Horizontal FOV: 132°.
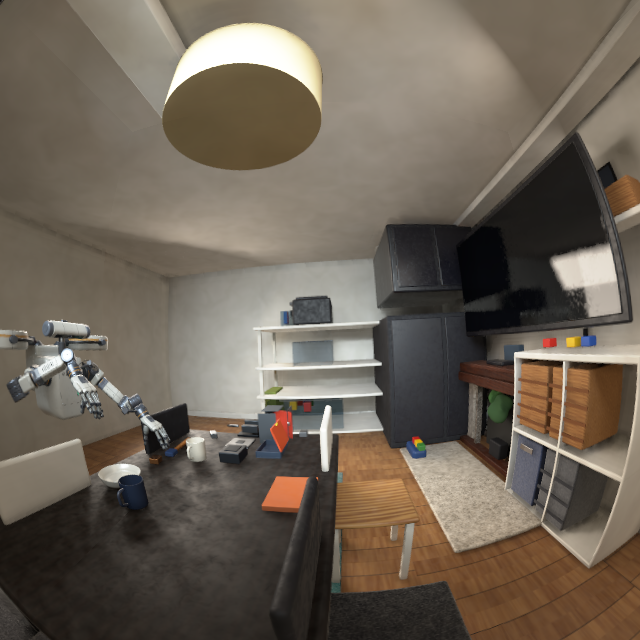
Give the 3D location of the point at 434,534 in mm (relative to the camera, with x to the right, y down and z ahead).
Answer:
(725, 1358, 1287)

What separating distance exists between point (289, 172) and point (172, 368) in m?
4.365

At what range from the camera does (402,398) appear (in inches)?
114.97

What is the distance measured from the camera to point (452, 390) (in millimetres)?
2879

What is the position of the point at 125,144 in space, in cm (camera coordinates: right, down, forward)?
(-138.3, -124.8, 135.4)

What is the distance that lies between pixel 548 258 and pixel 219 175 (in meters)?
2.575

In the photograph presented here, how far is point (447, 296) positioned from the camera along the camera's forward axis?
11.235ft

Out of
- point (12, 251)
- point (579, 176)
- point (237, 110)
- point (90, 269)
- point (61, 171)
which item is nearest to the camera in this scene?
point (237, 110)

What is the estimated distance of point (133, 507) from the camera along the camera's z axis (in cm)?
60.1

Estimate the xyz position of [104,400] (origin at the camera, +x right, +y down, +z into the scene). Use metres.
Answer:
(-3.068, 1.146, 3.011)

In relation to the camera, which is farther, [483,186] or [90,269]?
[90,269]

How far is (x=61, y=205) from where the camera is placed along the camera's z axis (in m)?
1.762

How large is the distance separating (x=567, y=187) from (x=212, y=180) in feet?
8.672

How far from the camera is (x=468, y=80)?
3.332ft

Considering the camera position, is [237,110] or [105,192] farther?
[105,192]

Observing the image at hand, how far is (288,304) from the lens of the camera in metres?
4.753

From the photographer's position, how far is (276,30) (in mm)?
655

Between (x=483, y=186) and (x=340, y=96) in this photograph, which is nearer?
(x=340, y=96)

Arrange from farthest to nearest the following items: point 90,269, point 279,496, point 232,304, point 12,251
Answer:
point 232,304, point 90,269, point 12,251, point 279,496

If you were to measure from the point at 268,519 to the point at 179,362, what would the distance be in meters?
4.881

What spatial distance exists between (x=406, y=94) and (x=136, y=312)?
4.671 meters

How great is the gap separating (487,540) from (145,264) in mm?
5414

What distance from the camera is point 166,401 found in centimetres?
459.7
